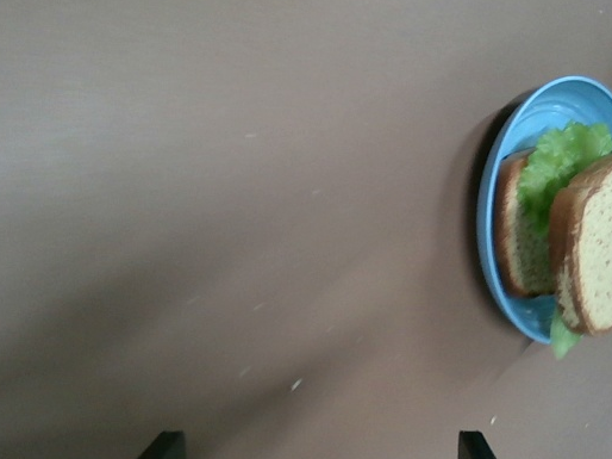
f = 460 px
1. I need the distance from the fingertips to the sandwich near (589, 247).
[A] 14.8 cm
[B] 21.0 cm
[B]
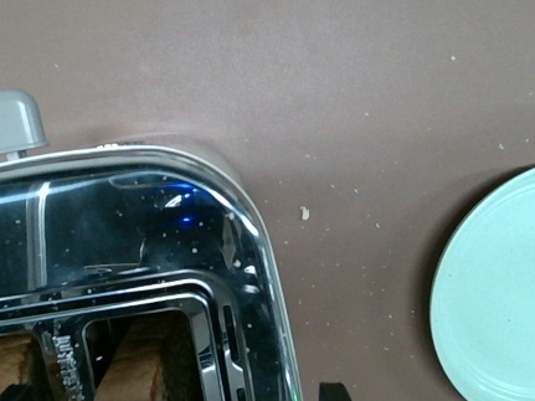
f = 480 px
2. I need the distance from the fingertips to the toaster.
[A] 10.4 cm
[B] 6.5 cm
[B]
